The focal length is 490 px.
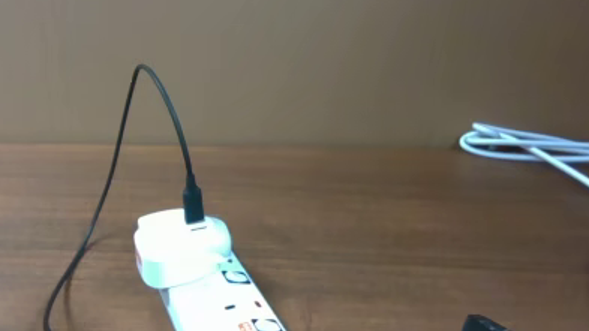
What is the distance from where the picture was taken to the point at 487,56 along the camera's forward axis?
634 millimetres

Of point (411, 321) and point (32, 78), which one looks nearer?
point (411, 321)

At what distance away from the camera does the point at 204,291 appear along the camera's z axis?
13.33 inches

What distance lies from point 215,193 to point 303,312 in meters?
0.192

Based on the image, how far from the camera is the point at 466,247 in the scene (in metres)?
0.469

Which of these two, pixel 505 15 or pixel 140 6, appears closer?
pixel 140 6

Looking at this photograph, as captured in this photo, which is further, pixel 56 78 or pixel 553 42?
pixel 553 42

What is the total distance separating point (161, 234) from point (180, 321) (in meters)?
0.063

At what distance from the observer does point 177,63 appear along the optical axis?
58.6 centimetres

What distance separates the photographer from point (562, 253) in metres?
0.473

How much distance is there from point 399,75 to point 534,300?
0.316m

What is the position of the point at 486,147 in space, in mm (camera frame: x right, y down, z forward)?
(242, -23, 664)

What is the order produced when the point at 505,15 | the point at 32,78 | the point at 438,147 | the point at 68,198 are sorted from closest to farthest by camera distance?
the point at 68,198 < the point at 32,78 < the point at 505,15 < the point at 438,147

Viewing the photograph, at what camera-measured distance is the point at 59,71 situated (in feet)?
1.868

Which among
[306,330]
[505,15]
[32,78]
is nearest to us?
[306,330]

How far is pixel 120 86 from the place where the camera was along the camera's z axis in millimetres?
589

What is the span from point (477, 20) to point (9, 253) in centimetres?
56.9

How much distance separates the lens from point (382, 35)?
60.4 cm

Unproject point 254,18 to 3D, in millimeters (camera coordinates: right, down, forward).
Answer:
(-49, -175, 574)

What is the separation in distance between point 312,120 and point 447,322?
332mm

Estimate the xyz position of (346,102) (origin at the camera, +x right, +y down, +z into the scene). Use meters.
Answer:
(0.064, -0.081, 0.638)

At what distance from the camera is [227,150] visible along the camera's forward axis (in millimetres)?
623

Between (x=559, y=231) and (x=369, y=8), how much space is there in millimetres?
309
